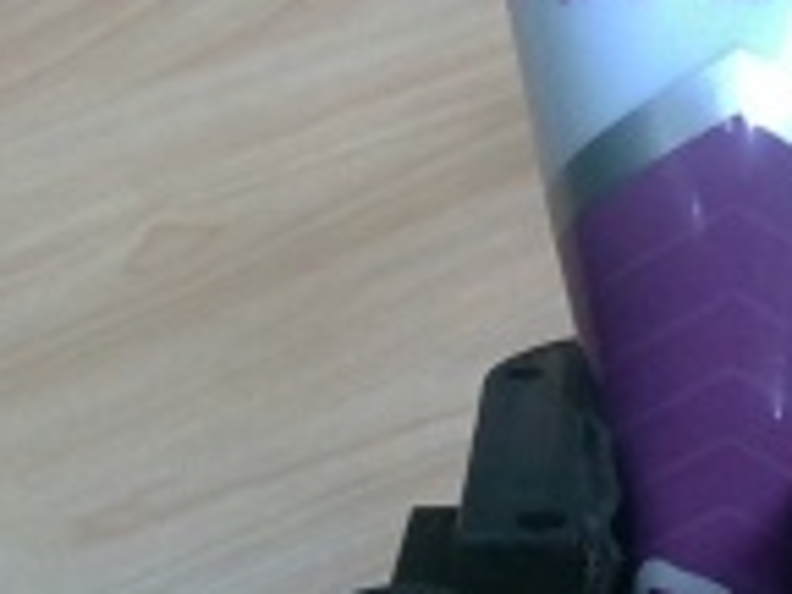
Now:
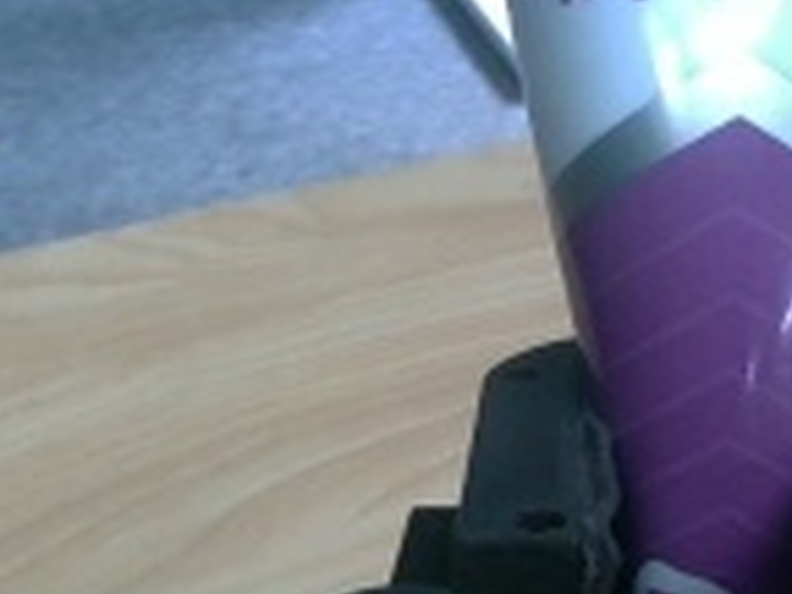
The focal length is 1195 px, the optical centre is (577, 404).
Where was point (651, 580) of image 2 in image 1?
moved
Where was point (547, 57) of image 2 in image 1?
moved
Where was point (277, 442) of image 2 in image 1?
out of view
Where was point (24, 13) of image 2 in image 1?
out of view
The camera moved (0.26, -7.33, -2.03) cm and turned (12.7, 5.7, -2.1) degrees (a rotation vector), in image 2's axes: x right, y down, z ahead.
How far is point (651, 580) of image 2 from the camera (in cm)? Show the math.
Same point in image 1: it moved, so can't triangulate
Depth by eye ~ 9.0 cm
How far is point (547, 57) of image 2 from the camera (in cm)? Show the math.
Same point in image 1: it moved, so can't triangulate
Depth by eye ~ 8.5 cm
